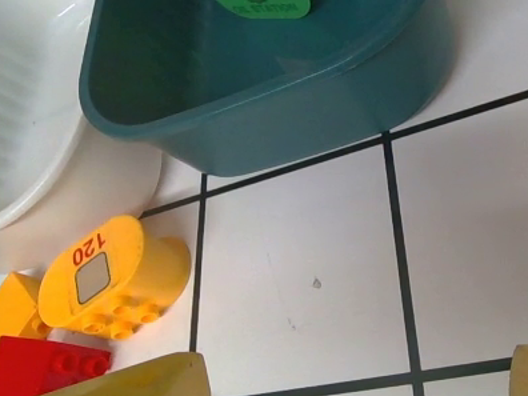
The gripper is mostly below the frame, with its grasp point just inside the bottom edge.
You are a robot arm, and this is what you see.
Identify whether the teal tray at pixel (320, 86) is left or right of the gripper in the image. Left.
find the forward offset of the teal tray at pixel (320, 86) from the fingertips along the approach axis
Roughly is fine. 0.11 m.
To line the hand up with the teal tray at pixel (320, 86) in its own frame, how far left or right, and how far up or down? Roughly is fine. Left: 0.01 m / up: 0.02 m.
